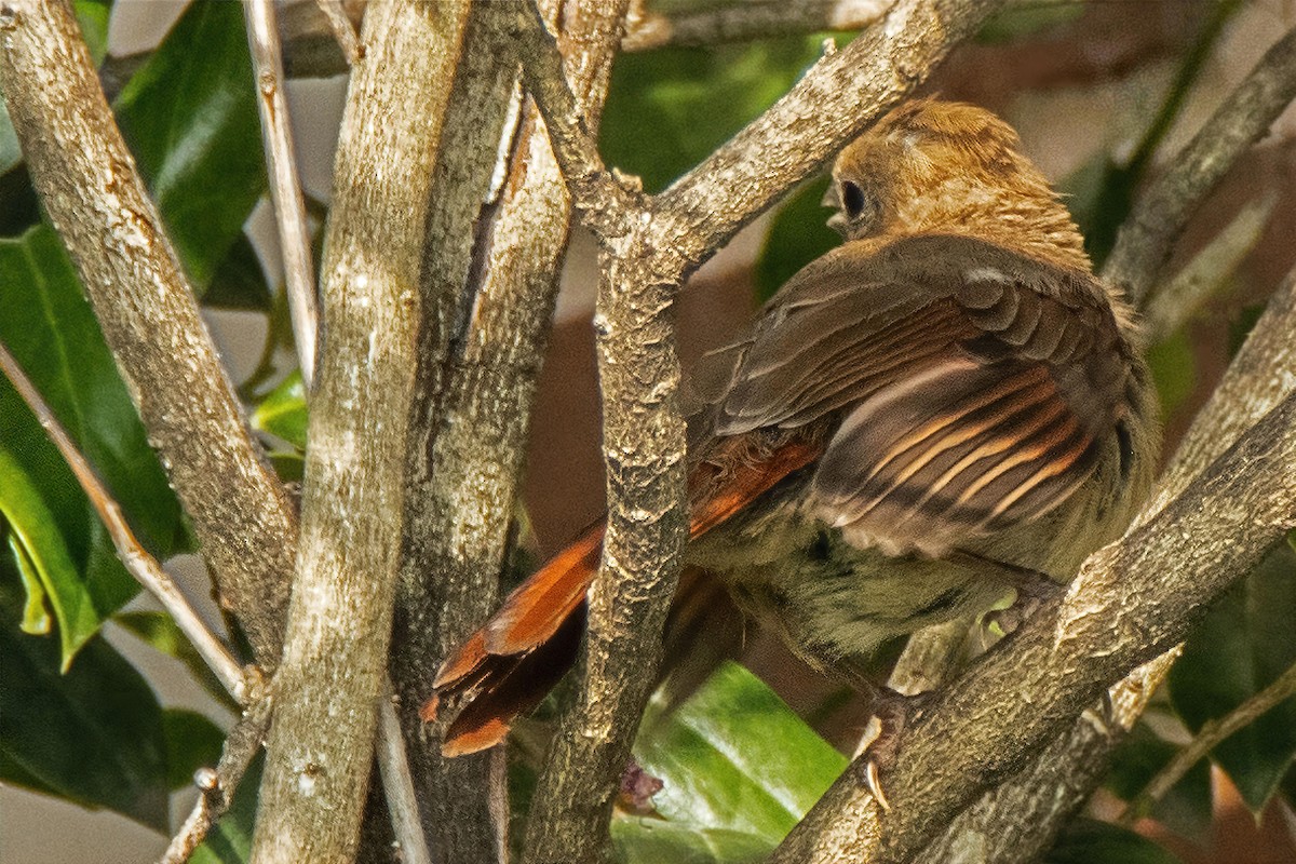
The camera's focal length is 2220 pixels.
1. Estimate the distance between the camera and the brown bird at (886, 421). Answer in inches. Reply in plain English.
The camera sees the brown bird at (886, 421) at a depth of 14.7 inches.
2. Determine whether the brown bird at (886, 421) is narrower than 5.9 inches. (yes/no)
Yes.
